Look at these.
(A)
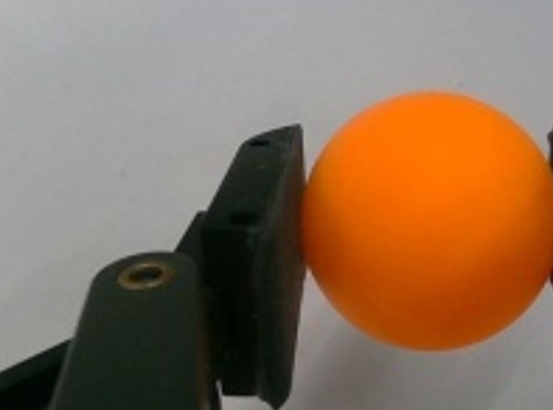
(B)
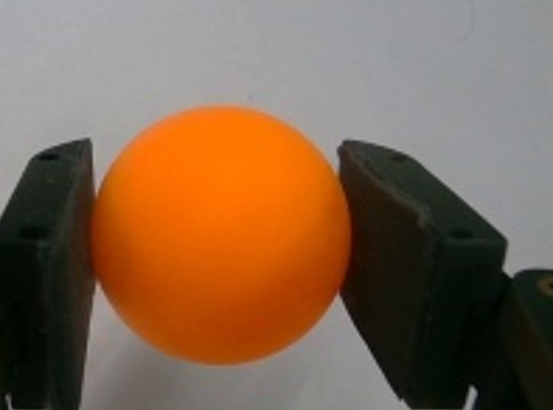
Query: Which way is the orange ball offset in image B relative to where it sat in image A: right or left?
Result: left
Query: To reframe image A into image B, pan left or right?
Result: right
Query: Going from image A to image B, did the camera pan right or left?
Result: right
